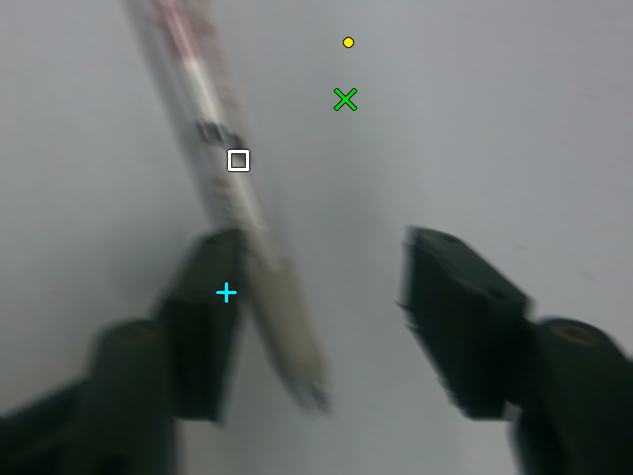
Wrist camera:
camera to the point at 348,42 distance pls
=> 13.1 cm.
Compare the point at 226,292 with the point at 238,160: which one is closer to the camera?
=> The point at 226,292.
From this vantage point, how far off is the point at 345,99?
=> 13.2 cm.
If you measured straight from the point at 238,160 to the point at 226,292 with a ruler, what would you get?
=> 4.3 cm.
